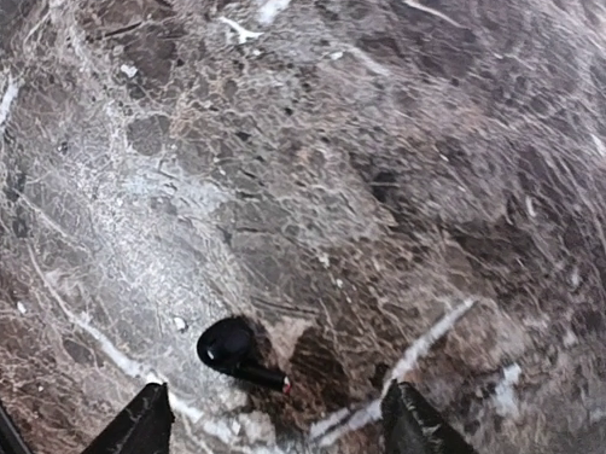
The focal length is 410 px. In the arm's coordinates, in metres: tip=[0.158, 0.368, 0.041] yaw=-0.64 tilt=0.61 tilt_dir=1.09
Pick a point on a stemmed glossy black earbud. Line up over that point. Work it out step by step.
Stemmed glossy black earbud: at (227, 344)
Where the gripper would land: (288, 372)
Gap right in the picture ≈ -0.018 m
Gap up in the picture ≈ 0.011 m
Picture right, in the arm's axes = (cos(yaw), sin(yaw)) = (cos(-0.64), sin(-0.64)) = (0.802, -0.597)
Picture up, in the arm's axes = (-sin(yaw), cos(yaw)) = (0.597, 0.802)
Move = gap right * picture right + gap up * picture up = -0.018 * (0.802, -0.597) + 0.011 * (0.597, 0.802) = (-0.008, 0.020) m
New position = tip + move = (0.158, 0.368) + (-0.008, 0.020) = (0.150, 0.388) m
Length of the move = sqrt((-0.008)^2 + 0.020^2) = 0.022 m
Lined up already (within 0.02 m)? 0.022 >= 0.02, so no
